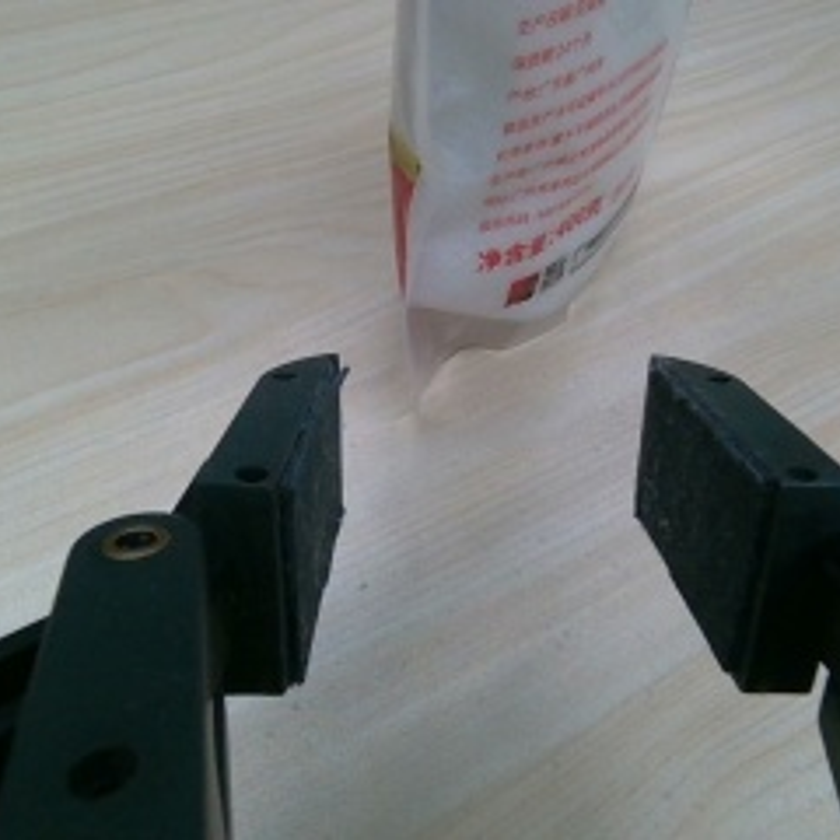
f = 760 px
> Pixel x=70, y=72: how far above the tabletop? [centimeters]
0.0 cm
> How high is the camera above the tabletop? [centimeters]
14.4 cm
